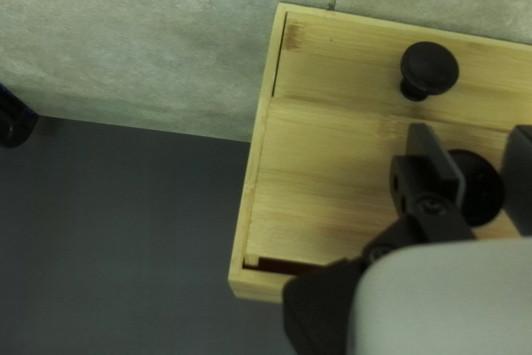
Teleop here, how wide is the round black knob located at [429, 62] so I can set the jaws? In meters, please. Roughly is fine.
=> I'd put it at 0.03 meters.
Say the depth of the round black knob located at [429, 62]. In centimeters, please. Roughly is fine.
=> Somewhere near 21 centimeters.
